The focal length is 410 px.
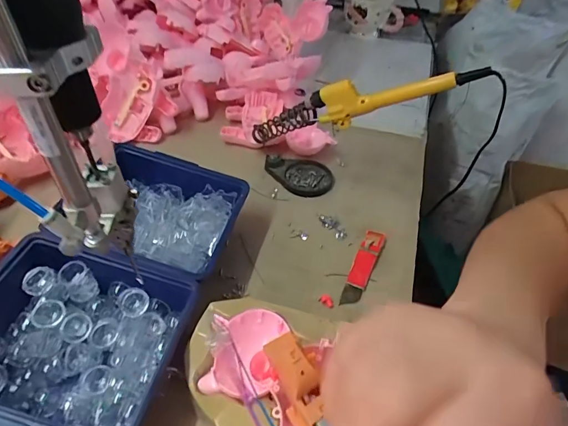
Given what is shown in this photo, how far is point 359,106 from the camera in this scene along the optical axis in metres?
0.445

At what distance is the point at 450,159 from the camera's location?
0.880 metres

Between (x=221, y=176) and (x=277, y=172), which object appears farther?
(x=277, y=172)

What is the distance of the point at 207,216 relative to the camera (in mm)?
448

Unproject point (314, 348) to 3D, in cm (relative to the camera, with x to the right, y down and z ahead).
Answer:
(2.4, 10.8, 32.5)

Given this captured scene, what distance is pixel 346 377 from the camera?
0.146 meters

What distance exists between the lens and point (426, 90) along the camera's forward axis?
41.5cm

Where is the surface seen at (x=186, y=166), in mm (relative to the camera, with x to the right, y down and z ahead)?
(-111, -53, 460)

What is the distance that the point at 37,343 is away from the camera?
13.22 inches

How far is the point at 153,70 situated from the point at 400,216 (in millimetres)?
384

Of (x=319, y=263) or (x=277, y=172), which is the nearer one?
(x=319, y=263)

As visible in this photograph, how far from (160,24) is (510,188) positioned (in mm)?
788

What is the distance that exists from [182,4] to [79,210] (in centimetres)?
61.1

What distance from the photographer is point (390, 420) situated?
12.2 cm

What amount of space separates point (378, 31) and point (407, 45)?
0.068m

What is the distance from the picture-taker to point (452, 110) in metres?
0.825

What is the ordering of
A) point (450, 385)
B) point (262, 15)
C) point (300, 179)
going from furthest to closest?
point (262, 15) > point (300, 179) > point (450, 385)

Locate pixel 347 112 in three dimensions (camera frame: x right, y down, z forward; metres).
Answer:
(0.071, -0.112, 0.453)

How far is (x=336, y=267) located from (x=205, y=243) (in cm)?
14.6

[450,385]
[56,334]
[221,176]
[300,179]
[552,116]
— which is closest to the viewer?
[450,385]

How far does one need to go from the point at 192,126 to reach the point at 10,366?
1.365 ft

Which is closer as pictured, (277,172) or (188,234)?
(188,234)

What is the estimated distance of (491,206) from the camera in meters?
0.933
